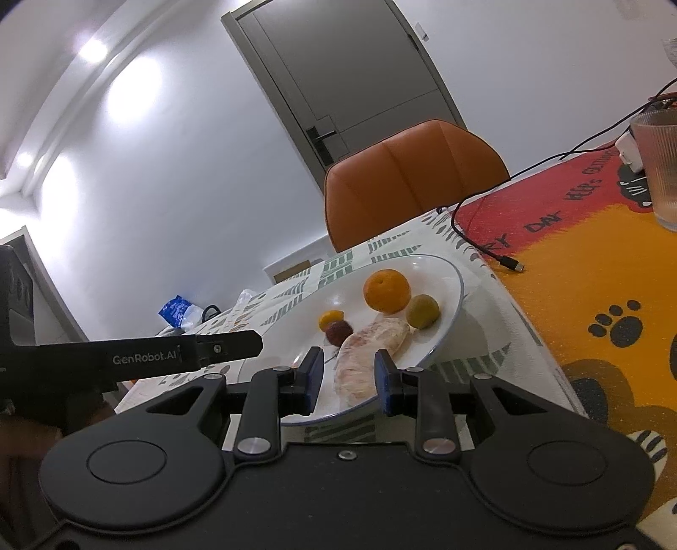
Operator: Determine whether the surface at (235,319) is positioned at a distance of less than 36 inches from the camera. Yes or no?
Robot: Yes.
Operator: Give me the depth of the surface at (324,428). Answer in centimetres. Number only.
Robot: 20.8
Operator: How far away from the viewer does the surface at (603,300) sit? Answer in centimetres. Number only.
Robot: 17.2
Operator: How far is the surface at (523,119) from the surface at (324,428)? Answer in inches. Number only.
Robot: 46.4
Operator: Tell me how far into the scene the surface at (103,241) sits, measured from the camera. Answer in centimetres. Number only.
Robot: 186.7
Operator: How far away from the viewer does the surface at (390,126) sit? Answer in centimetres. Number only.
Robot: 154.7
